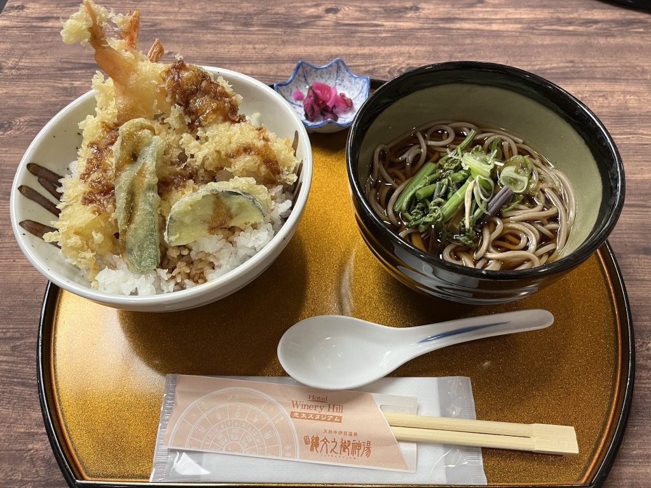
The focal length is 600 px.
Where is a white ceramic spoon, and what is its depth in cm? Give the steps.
Pixel: (381, 344)
Endpoints: (280, 359), (553, 319)
Span in pixels = √((553 - 280)² + (359 - 319)²) = 276 px
Physical span ≈ 14.9 cm
Depth = focal length × physical span / span in pixels = 600 × 14.9 / 276 = 32.4 cm
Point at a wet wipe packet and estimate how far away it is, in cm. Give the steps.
Pixel: (306, 432)
Endpoints: (158, 429), (479, 450)
Span in pixels = √((479 - 158)² + (450 - 429)²) = 322 px
Physical span ≈ 16.1 cm
Depth = focal length × physical span / span in pixels = 600 × 16.1 / 322 = 30.0 cm
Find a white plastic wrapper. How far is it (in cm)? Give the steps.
Pixel: (298, 473)
Endpoints: (155, 463), (478, 448)
Span in pixels = √((478 - 155)² + (463 - 448)²) = 323 px
Physical span ≈ 15.9 cm
Depth = focal length × physical span / span in pixels = 600 × 15.9 / 323 = 29.5 cm
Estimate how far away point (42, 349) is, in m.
0.328
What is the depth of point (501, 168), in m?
0.349
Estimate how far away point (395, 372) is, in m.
0.320
